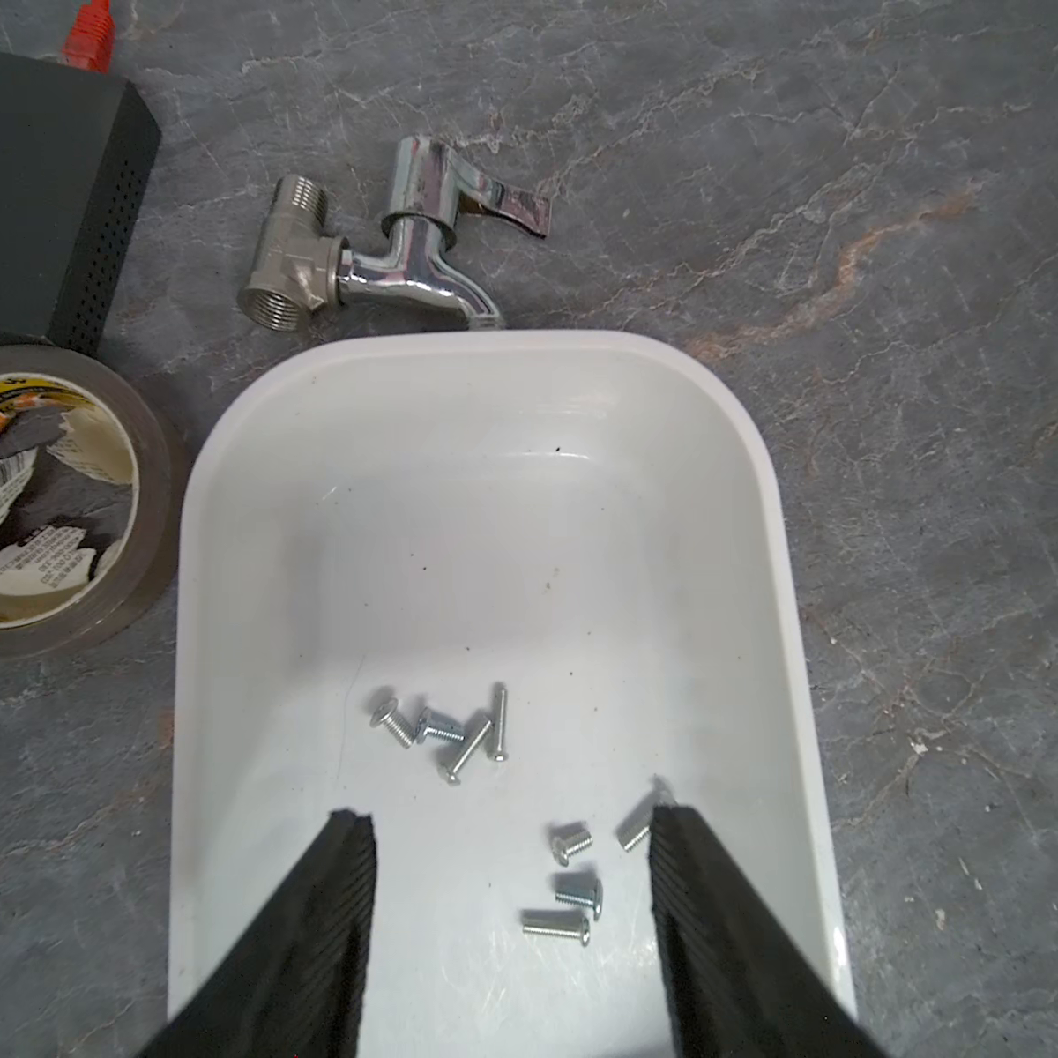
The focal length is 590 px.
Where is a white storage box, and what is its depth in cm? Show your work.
Pixel: (785, 587)
Opposite edges: (175, 693), (809, 693)
Apparent span = 809 - 175 = 634 px
Real span ≈ 16.3 cm
Depth = focal length × real span / apparent span = 590 × 16.3 / 634 = 15.2 cm
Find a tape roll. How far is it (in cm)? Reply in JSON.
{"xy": [16, 512], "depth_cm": 21.2}
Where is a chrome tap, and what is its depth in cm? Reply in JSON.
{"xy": [413, 267], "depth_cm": 22.0}
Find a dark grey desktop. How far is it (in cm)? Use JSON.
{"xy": [1023, 642], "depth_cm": 23.3}
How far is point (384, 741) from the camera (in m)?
0.206
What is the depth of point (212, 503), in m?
0.156
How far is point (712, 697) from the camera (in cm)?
19.8
